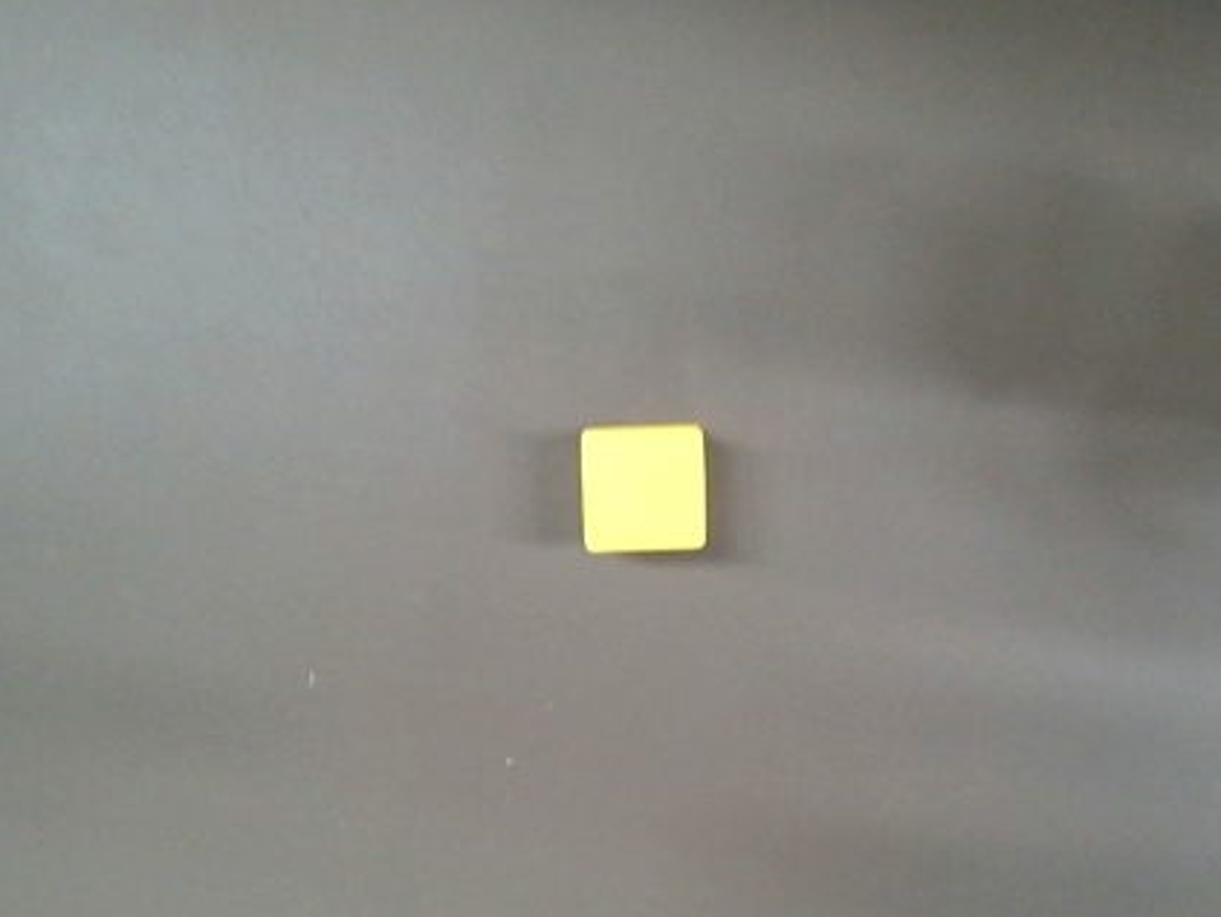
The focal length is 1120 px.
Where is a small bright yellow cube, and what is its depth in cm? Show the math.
Location: (640, 472)
Edge pixels: (641, 425), (646, 549)
Apparent size = √((646 - 641)² + (549 - 425)²) = 124 px
Actual size ≈ 5.0 cm
Depth = focal length × actual size / apparent size = 1120 × 5.0 / 124 = 45.2 cm
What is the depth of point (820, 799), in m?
0.52
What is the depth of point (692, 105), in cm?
47.6
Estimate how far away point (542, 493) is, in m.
0.50
